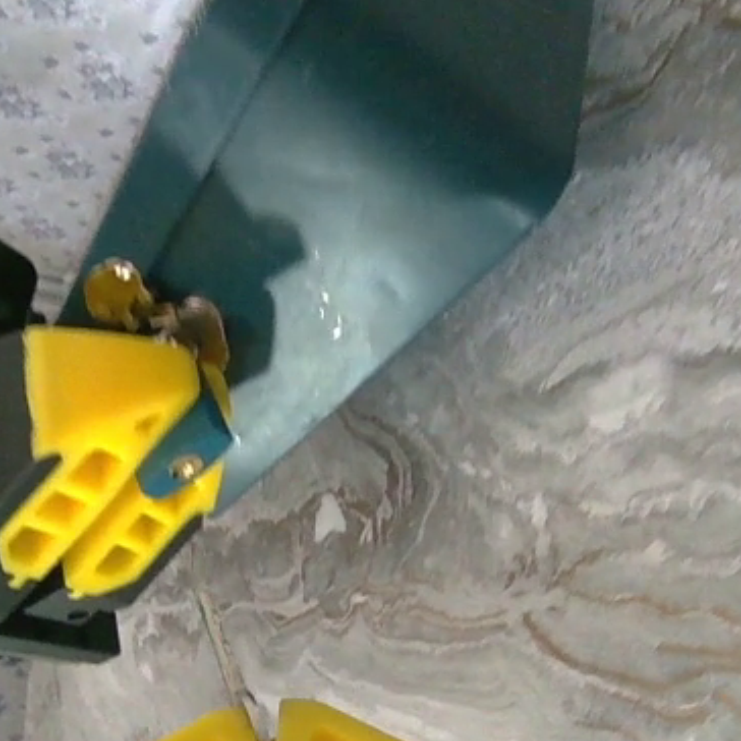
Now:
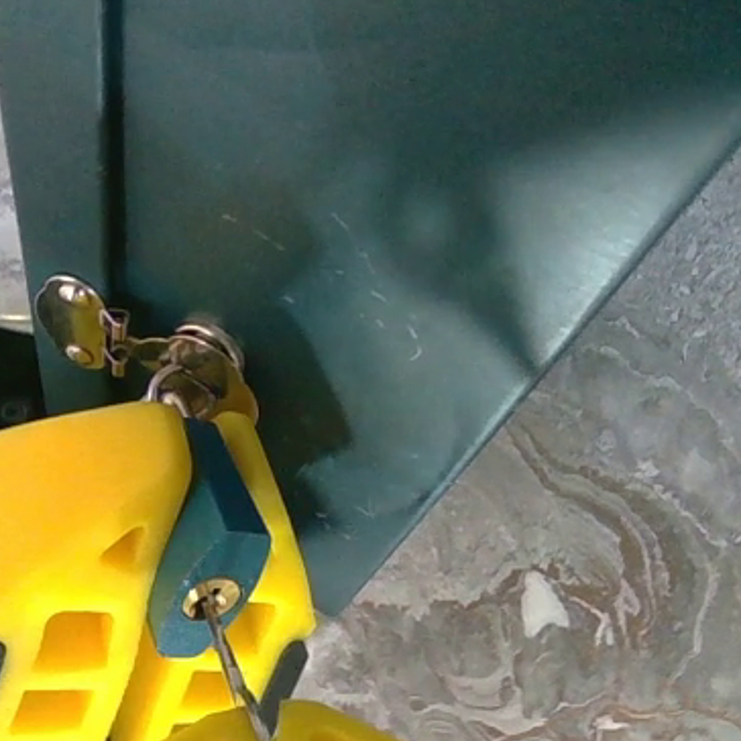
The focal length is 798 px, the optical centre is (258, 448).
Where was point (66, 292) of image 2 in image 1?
moved
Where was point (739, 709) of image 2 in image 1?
[436, 575]
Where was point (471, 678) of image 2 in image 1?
[269, 579]
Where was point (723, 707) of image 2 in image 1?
[428, 576]
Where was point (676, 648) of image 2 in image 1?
[408, 539]
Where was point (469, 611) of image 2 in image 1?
[277, 527]
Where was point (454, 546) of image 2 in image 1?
[275, 478]
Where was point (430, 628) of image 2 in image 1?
[245, 543]
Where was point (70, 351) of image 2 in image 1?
moved
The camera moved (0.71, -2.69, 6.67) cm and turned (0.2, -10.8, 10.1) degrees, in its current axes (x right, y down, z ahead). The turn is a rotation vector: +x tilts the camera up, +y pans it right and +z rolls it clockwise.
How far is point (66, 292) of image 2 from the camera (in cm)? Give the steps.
Same point in image 1: it moved, so can't triangulate
Depth by eye ~ 12.3 cm
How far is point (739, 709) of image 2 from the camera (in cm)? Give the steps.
Same point in image 1: (436, 575)
Lens distortion: small
With the camera's turn undone = (436, 575) rotated by (-0.2, 10.8, -10.1) degrees = (624, 537)
Parallax in y = 537 - 709 = -172 px
Pixels from centre = 537 - 448 = 89 px
Depth = (focal length * move down - pixels from centre * move ahead) / parallax = (798 * (-2.69) - 89 * 6.67) / (-172) = (-2146.62 - 593.63) / (-172) = -2740.25 / (-172) = 15.9 cm
